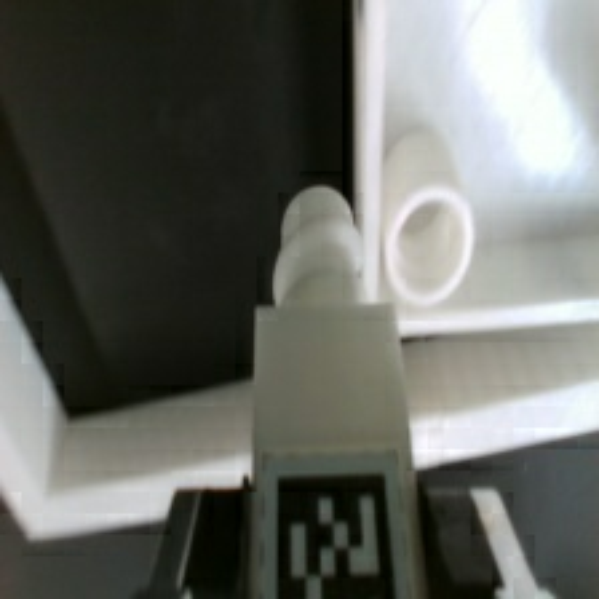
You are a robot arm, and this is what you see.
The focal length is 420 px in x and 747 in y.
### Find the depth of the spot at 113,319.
216 millimeters.

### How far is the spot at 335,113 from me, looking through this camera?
174 millimeters.

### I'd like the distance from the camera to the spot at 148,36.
163 millimeters.

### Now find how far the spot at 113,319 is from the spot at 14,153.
60 millimeters.

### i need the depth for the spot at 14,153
182 millimeters.

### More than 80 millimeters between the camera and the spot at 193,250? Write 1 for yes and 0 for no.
1

